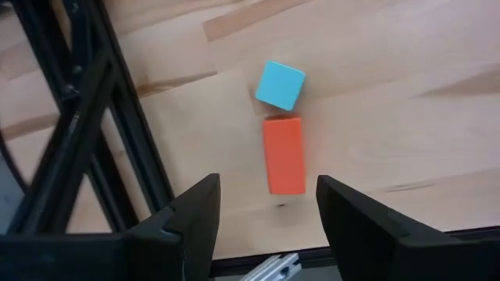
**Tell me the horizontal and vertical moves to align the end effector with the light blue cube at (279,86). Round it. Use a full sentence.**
To point right at the light blue cube at (279,86), I need to shift 1 centimetre right and 3 centimetres up.

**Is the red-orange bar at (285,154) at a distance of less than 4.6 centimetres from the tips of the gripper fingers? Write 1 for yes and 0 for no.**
0

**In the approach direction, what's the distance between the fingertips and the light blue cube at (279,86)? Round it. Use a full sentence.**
Measured along the approach axis, the fingertips are short of the light blue cube at (279,86) by 9 centimetres.

